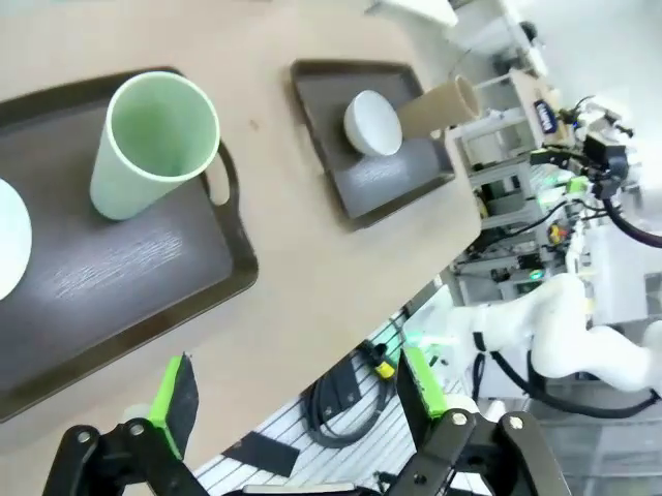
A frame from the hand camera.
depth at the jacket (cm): not found
the surface at column 318, row 114–the surface at column 447, row 38 distance (cm): 370
green cup (x, y): column 153, row 142
